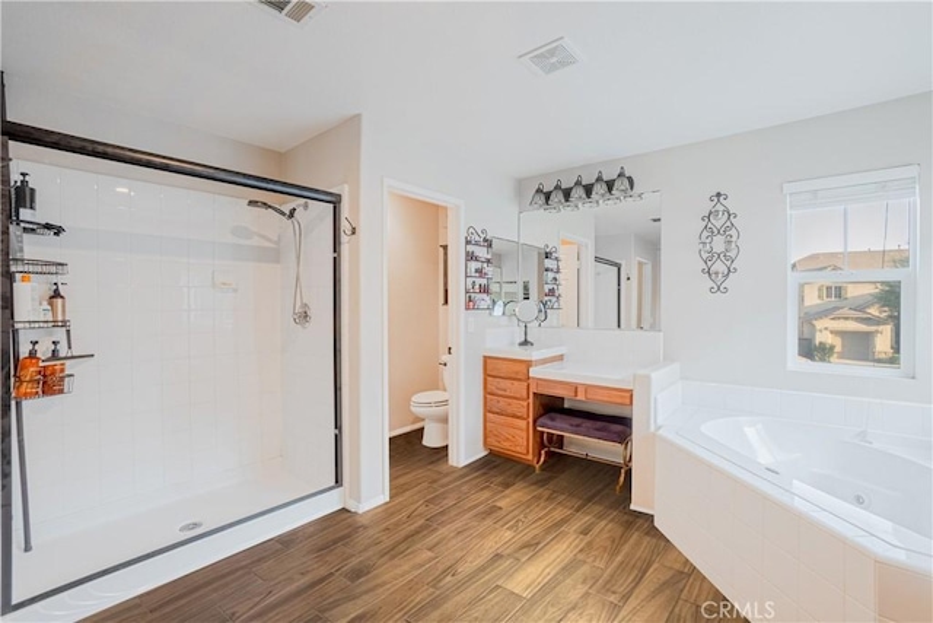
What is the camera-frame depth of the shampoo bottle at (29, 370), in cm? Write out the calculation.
Edge pixels: (30, 341), (26, 398)
True size across the line of sight ≈ 28.1 cm
Size in the image = √((30 − 26)² + (398 − 341)²) = 57 px
Focal length ≈ 420 px
Depth = focal length × true size / size in the image = 420 × 28.1 / 57 = 207.1 cm
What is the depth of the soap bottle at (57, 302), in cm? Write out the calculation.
Edge pixels: (55, 282), (58, 323)
True size across the line of sight ≈ 21.3 cm
Size in the image = √((58 − 55)² + (323 − 282)²) = 41 px
Depth = focal length × true size / size in the image = 420 × 21.3 / 41 = 218.2 cm
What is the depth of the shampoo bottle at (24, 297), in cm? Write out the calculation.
Edge pixels: (23, 273), (23, 322)
True size across the line of sight ≈ 23.6 cm
Size in the image = 322 − 273 = 49 px
Depth = focal length × true size / size in the image = 420 × 23.6 / 49 = 202.3 cm
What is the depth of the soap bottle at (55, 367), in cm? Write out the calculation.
Edge pixels: (56, 340), (52, 395)
True size across the line of sight ≈ 27.9 cm
Size in the image = √((56 − 52)² + (395 − 340)²) = 55 px
Depth = focal length × true size / size in the image = 420 × 27.9 / 55 = 213.1 cm
